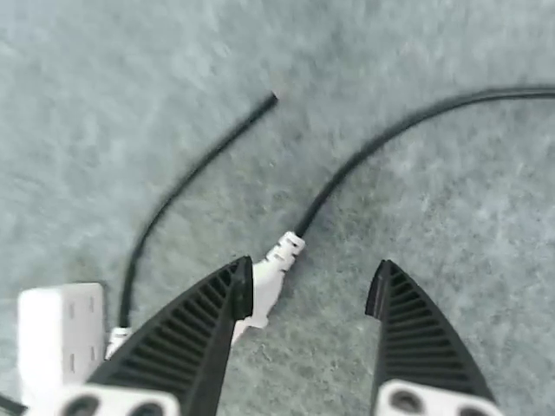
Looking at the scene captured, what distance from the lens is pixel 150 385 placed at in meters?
0.08

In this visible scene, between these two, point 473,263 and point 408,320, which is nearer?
point 408,320

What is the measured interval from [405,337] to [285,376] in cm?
7.9

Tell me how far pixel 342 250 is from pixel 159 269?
8.3 cm

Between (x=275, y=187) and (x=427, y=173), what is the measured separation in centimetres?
5.9

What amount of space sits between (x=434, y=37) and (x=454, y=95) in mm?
24

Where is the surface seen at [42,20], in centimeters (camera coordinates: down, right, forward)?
(-9.7, -12.2, 20.8)

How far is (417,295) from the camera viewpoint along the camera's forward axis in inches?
4.24

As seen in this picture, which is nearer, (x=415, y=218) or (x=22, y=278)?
(x=415, y=218)

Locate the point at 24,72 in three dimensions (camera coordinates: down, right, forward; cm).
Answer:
(-7.1, -13.3, 21.1)

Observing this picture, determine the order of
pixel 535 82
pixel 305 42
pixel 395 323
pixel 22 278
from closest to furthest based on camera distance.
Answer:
pixel 395 323
pixel 535 82
pixel 305 42
pixel 22 278

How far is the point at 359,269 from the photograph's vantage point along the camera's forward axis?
0.495 ft

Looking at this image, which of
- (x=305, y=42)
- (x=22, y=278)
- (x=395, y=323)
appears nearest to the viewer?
(x=395, y=323)

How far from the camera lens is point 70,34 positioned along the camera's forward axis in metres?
0.20

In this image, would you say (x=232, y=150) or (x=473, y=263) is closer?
(x=473, y=263)

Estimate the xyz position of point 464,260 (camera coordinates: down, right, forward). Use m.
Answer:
(0.020, 0.067, 0.140)

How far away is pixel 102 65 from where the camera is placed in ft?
0.64

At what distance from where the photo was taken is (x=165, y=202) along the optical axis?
178mm

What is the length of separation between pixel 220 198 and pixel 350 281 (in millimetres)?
65

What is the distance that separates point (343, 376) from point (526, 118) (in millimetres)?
114

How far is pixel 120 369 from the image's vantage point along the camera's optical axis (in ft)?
0.26

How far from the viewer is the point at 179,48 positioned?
0.592ft

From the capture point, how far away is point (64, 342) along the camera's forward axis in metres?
0.16
